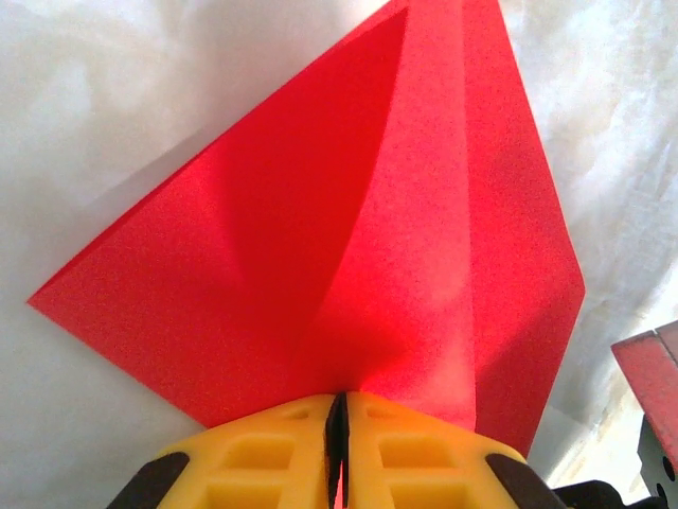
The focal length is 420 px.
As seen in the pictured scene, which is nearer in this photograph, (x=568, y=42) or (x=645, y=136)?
(x=568, y=42)

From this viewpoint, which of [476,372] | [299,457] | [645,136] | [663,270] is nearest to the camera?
[299,457]

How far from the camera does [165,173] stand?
0.06m

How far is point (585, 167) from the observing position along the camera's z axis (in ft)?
0.40

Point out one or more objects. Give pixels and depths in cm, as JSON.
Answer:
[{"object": "red paper", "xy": [372, 245], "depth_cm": 8.2}]

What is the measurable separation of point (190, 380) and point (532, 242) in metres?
0.09

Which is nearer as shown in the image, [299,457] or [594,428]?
[299,457]

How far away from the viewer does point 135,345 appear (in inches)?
2.52

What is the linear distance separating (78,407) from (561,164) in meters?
0.12

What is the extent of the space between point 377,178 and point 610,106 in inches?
3.49

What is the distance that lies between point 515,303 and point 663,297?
0.388 feet

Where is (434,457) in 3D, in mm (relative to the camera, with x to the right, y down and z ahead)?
(17, 33, 68)

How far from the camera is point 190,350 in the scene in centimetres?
6.9

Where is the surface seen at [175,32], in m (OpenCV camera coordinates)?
(-0.022, -0.031, 0.057)

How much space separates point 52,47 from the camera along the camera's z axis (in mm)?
50

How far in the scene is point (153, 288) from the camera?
63mm

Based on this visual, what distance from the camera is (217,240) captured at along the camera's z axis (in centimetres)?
6.6

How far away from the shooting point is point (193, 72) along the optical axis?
0.06 metres
